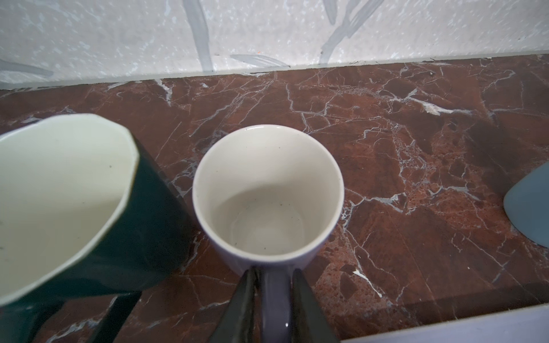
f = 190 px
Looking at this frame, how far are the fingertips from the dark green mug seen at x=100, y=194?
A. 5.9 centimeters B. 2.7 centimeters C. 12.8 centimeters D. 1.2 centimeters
C
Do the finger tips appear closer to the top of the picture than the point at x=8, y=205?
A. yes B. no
B
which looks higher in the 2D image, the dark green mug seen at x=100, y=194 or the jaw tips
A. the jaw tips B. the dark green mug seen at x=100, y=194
B
